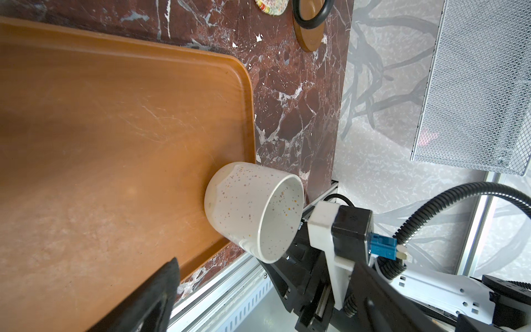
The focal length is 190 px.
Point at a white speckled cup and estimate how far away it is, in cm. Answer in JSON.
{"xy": [244, 207], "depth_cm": 17.0}
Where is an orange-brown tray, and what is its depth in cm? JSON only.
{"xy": [115, 129], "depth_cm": 14.8}
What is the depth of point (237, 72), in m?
0.23
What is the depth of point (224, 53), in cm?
21.9
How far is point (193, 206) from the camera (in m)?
0.22
